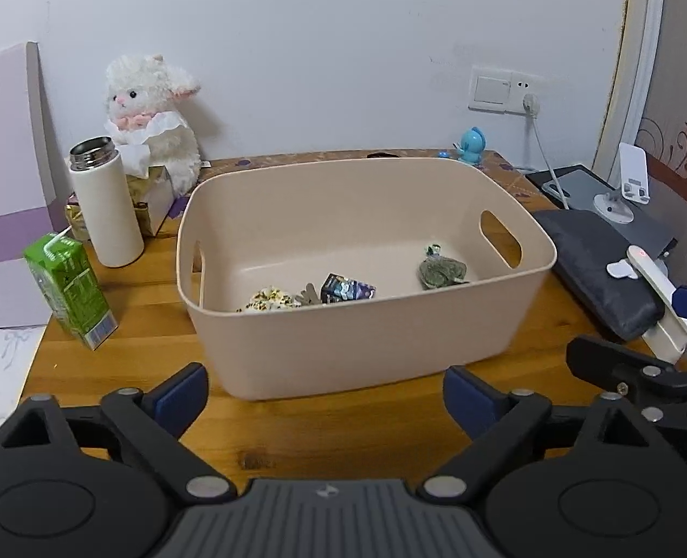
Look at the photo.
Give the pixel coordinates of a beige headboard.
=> not in the image
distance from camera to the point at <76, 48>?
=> 48.8 cm
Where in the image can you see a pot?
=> not in this picture
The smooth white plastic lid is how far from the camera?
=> not in frame
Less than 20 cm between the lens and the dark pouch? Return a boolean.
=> false
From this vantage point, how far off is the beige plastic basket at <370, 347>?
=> 28.2 cm
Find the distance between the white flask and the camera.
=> 39.7 cm
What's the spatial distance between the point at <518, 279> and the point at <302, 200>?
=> 23.9 cm
